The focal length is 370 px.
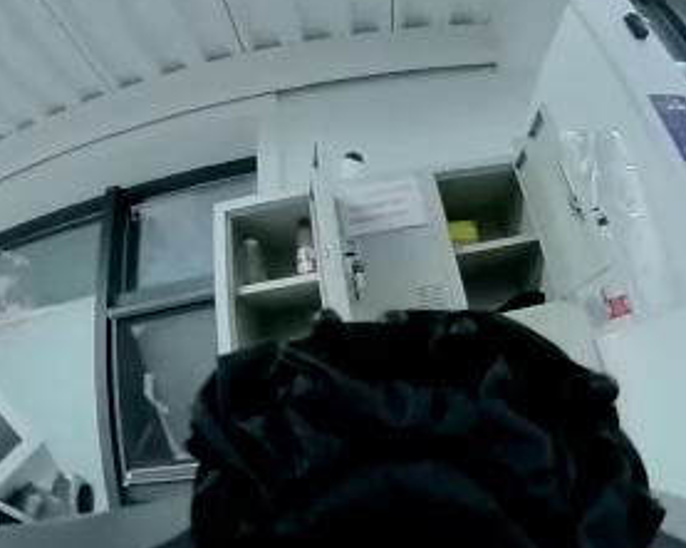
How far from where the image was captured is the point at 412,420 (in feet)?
0.298

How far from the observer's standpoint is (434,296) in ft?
2.783

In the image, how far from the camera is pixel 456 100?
1547 millimetres

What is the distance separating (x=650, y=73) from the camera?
1482 millimetres

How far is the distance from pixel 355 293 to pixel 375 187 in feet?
0.956

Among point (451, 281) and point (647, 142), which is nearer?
point (451, 281)

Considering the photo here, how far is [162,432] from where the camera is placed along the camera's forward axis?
161.7 centimetres

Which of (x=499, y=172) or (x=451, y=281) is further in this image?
(x=499, y=172)

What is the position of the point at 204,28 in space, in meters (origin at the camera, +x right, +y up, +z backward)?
(-0.636, 1.047, -1.483)

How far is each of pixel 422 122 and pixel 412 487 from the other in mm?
1639

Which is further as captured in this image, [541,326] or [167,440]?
[167,440]

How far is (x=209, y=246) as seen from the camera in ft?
6.045

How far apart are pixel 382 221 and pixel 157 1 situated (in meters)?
1.357

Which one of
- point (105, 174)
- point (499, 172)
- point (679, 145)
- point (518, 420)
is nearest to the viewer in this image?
point (518, 420)

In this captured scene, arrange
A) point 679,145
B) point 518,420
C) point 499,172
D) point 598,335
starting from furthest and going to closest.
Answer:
point 679,145 > point 499,172 > point 598,335 > point 518,420

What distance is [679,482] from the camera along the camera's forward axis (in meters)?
0.570

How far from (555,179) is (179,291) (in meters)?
1.561

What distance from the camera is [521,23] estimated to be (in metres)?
1.292

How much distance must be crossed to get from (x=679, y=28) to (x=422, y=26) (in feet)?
8.141

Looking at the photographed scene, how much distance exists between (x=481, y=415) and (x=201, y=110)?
190.5cm

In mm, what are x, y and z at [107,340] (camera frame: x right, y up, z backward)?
(-1090, -291, -1644)

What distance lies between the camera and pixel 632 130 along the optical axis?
1376 mm

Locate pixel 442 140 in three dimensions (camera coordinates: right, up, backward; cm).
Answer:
(39.7, 56.6, -148.4)
